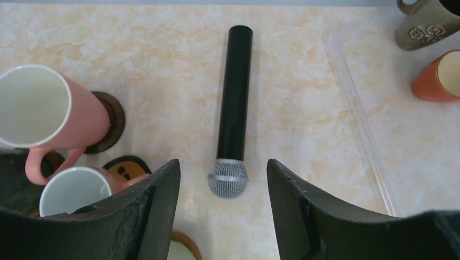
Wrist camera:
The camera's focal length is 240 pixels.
Input: Operator check: the black cylinder left or right of TCP?
Output: Right
Input: Report fingertip-to-small orange-handled cup at (436, 82) range.
Output: ~12.2 inches
Input: tcp to the black cylinder along the approach axis, how far
Output: ~6.1 inches
